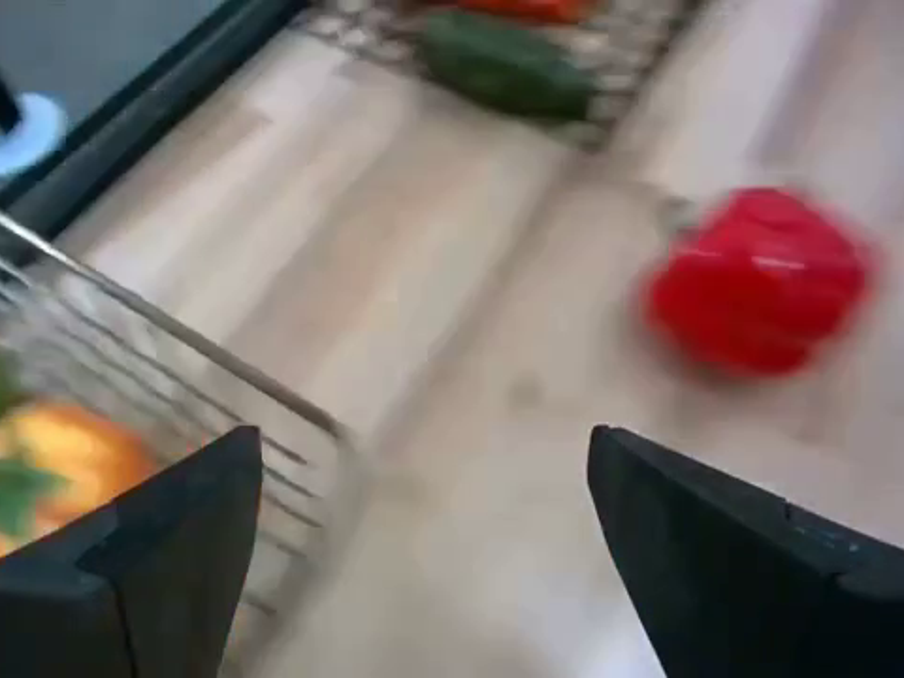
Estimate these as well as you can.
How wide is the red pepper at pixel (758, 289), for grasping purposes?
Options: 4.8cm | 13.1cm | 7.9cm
7.9cm

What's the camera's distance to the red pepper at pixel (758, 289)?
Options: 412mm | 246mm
246mm

